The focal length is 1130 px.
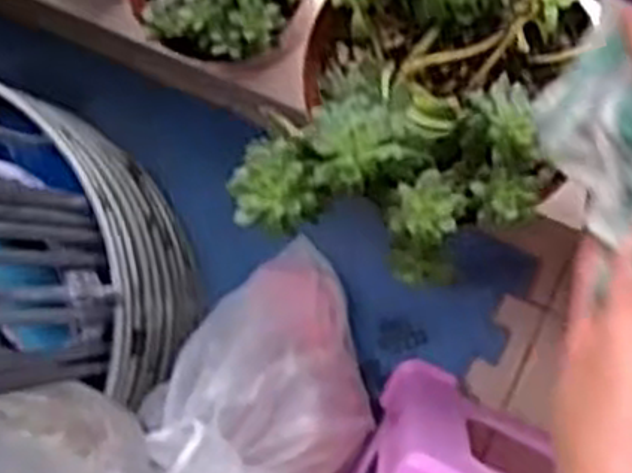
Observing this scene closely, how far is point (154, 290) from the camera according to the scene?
31.64 inches

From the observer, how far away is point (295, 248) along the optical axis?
882 mm

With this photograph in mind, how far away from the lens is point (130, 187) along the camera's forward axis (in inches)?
32.05

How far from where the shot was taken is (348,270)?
884 mm

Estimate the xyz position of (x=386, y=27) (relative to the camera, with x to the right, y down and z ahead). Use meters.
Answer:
(0.041, -0.123, 0.653)

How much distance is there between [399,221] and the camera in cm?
58.4

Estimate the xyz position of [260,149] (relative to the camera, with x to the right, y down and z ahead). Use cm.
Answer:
(-3.0, -4.7, 60.7)

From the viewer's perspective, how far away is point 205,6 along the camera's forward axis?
0.680 m

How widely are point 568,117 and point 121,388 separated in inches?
15.36

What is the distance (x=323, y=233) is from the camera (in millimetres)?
895

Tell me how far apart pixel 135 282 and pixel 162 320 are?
2.82 inches

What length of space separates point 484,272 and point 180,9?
1.100 feet

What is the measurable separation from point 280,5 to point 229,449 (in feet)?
0.915

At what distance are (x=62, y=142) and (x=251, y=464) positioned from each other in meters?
0.245

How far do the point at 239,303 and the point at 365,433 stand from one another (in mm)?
144

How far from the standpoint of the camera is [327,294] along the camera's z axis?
0.837 m

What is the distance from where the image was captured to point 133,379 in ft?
2.460

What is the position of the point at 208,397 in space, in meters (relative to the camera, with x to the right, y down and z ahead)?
(-0.070, 0.104, 0.733)
